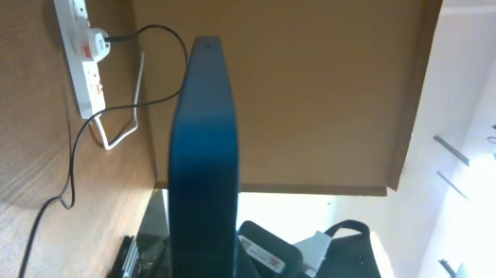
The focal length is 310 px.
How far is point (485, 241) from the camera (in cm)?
233.0
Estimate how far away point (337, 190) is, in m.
0.997
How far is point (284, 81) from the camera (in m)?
0.867
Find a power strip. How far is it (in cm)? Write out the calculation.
Position in the image: (84, 53)
Edges: (66, 56), (110, 46)
Apparent size = √((110 − 66)² + (56 − 46)²) = 45 px
True size ≈ 7.1 cm
Depth = focal length × true size ÷ apparent size = 310 × 7.1 ÷ 45 = 48.9 cm
